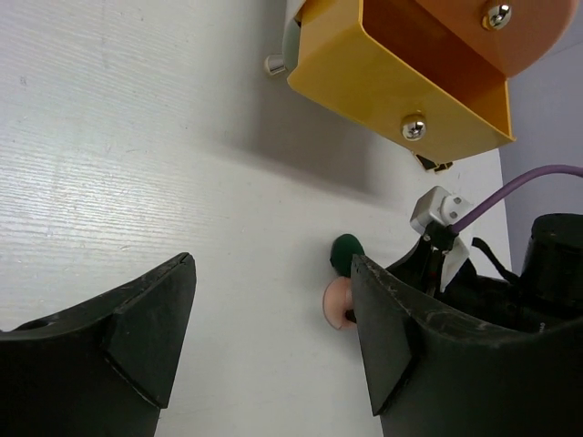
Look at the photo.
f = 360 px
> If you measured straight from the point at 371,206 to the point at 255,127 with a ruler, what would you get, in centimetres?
18.8
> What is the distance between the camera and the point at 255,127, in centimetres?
38.1
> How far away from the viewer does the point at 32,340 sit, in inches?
2.2
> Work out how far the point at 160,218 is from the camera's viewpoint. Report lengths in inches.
12.2
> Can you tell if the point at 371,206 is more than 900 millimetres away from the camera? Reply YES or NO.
NO
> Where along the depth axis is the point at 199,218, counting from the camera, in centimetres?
33.0
